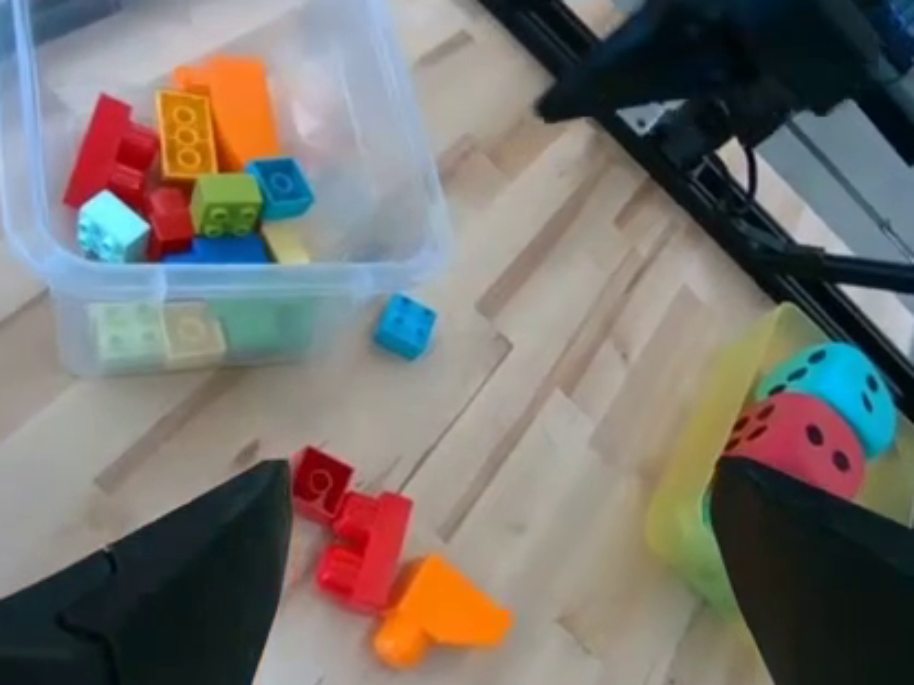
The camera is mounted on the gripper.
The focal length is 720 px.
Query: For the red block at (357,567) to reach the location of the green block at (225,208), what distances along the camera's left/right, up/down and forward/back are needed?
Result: Left 7.4cm, up 19.6cm and forward 0.6cm.
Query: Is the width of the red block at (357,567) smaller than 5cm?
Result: Yes.
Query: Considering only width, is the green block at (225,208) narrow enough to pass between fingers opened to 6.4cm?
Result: Yes.
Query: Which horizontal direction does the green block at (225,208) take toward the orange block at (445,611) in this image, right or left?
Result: Right.
